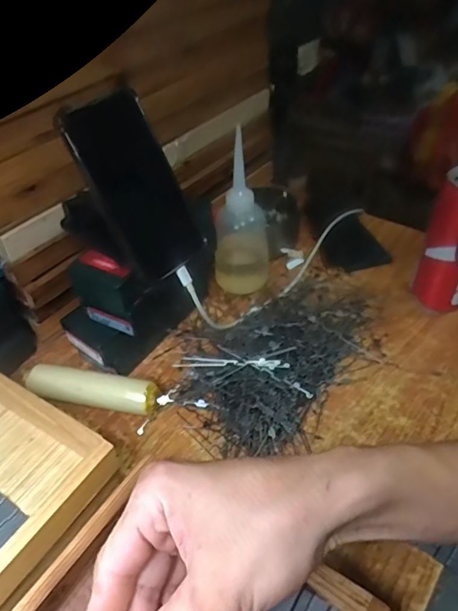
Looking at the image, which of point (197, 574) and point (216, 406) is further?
point (216, 406)

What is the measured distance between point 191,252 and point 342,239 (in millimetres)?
261

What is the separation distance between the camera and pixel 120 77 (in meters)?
0.472

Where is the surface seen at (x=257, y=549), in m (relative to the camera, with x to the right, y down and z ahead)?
(0.012, 0.104, 0.203)

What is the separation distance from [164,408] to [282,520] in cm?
25.5

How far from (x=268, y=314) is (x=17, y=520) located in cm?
30.4

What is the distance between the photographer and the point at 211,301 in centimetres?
54.9

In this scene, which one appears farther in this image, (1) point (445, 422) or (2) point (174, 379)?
(2) point (174, 379)

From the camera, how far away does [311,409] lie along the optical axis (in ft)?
1.430

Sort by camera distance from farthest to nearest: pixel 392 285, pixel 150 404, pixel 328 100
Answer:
pixel 328 100 → pixel 392 285 → pixel 150 404

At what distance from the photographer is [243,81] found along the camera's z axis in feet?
2.048

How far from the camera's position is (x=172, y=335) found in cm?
51.8

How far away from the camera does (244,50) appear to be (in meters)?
0.604

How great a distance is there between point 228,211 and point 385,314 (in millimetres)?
207

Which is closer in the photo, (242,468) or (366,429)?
(242,468)

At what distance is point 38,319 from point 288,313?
0.265 metres

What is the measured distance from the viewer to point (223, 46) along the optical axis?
1.883 feet

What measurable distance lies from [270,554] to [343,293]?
1.282 ft

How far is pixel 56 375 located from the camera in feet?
1.471

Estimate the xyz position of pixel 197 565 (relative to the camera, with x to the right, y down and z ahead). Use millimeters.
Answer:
(-14, 116, 212)

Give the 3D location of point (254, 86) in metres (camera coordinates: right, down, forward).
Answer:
(0.035, -0.297, 0.645)

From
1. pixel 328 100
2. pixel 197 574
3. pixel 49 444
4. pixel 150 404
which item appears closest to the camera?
pixel 197 574

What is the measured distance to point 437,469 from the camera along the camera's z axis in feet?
0.764
